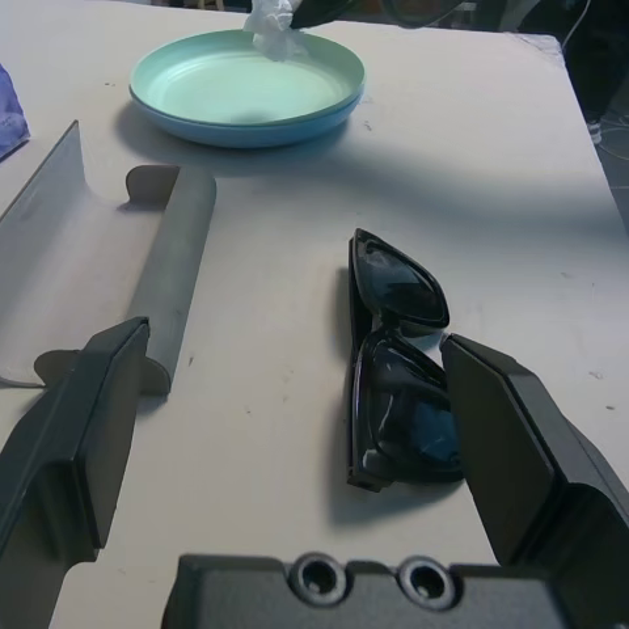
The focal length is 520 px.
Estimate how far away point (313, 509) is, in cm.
19.6
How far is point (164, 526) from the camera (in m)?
0.193
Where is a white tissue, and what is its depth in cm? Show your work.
Position in the image: (275, 39)
Edges: (245, 30), (295, 30)
Apparent span = 295 - 245 = 50 px
True span ≈ 3.6 cm
Depth = focal length * true span / apparent span = 520 * 3.6 / 50 = 37.4 cm
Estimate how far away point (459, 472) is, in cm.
20.3
